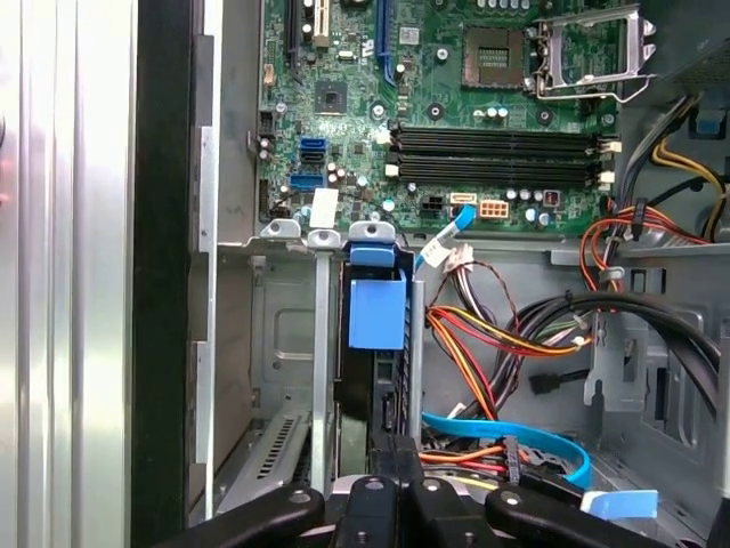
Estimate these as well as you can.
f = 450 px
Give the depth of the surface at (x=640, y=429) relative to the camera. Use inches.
Estimated at 10.7 in.
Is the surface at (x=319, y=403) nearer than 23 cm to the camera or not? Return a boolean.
True
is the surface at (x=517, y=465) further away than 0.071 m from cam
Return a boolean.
True
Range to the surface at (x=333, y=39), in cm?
The surface at (x=333, y=39) sits about 30.5 cm away.
